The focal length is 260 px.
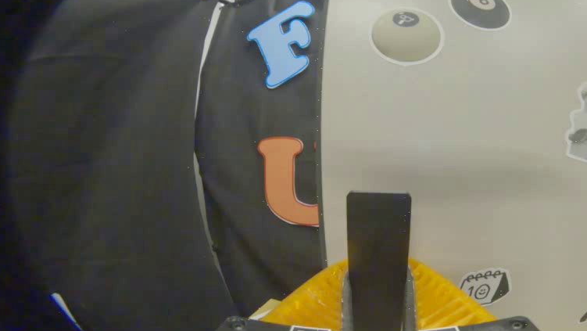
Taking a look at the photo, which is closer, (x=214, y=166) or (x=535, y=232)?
(x=535, y=232)

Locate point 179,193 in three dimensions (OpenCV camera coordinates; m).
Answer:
(-0.486, 0.125, 0.990)

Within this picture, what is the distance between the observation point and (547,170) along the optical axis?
100 mm

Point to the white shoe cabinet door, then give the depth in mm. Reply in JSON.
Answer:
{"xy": [493, 151], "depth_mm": 117}

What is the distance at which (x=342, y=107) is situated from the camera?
156 millimetres

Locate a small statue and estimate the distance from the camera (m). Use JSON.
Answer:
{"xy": [585, 122], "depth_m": 0.081}

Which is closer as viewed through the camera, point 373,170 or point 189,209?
point 373,170

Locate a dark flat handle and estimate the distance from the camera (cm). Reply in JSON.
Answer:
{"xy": [378, 268], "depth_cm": 11.3}

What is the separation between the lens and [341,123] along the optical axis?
0.157 metres

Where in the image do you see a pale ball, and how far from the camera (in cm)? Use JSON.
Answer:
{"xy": [406, 36], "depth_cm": 13.4}

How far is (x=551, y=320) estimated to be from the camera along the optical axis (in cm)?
9.3

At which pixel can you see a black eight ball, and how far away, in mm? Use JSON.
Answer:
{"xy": [480, 7], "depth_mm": 108}

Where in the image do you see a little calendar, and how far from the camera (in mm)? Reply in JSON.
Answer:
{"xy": [484, 286], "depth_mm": 123}

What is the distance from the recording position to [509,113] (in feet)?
0.362

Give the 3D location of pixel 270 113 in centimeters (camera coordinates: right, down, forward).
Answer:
(-9.4, -22.5, 96.5)

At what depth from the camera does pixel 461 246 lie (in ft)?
0.424

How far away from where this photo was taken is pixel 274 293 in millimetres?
1018

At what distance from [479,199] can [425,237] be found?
4.4 cm

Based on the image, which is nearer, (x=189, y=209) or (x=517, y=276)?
(x=517, y=276)

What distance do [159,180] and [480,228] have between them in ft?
3.389

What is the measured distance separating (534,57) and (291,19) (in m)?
1.017

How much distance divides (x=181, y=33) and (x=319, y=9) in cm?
58.9

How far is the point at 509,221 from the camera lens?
11.5 cm
